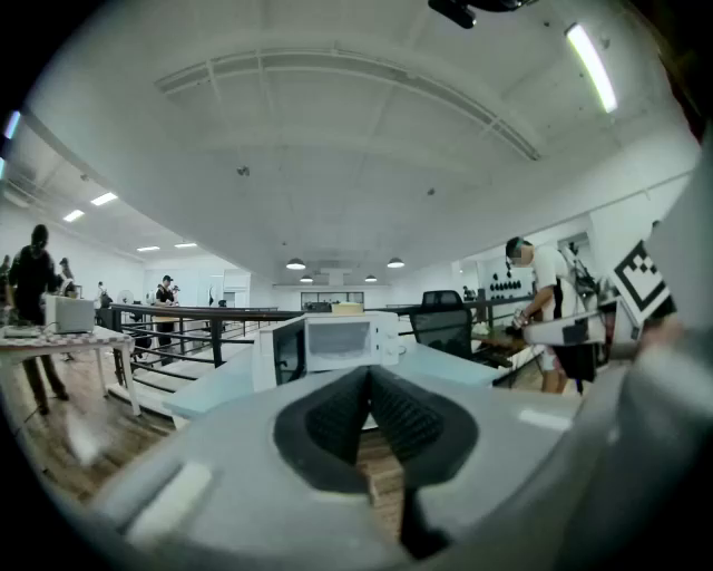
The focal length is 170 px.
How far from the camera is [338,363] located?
2.744 feet

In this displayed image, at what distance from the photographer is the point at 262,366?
36.9cm

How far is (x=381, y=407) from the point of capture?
90mm

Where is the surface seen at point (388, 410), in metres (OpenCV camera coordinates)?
(0.015, 0.075, 0.084)

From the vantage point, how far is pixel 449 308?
1457 millimetres

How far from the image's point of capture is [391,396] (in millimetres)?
83

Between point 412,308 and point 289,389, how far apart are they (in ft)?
5.149

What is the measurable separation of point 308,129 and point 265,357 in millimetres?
3051

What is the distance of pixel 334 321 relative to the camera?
82.0cm

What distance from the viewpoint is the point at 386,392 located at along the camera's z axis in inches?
3.46

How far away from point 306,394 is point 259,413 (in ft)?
0.080

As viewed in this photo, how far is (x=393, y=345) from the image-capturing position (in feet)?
2.849

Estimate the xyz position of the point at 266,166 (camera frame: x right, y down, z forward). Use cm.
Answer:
(-168.5, -203.9, 237.0)

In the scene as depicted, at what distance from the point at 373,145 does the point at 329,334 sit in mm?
2974

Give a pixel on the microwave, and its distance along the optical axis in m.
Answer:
[333,342], 0.871 m
